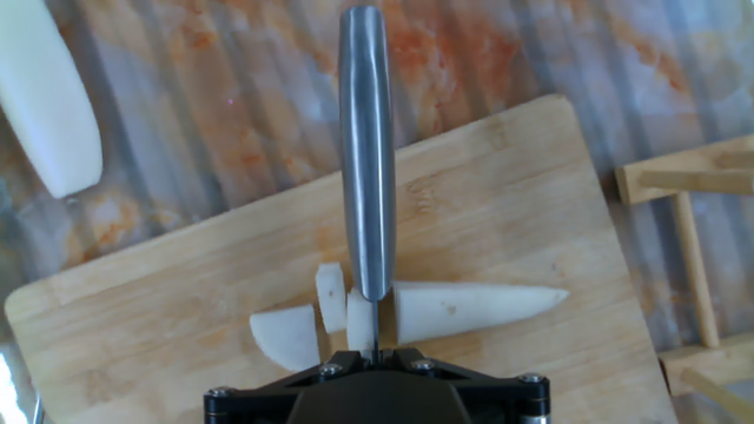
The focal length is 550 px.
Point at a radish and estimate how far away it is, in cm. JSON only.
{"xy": [443, 310], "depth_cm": 28.1}
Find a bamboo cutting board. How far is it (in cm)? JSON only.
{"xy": [130, 324], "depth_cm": 30.6}
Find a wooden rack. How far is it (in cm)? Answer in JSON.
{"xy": [708, 372], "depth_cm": 29.7}
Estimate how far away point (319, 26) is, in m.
0.318
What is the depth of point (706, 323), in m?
0.304
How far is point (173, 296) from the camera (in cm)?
30.5
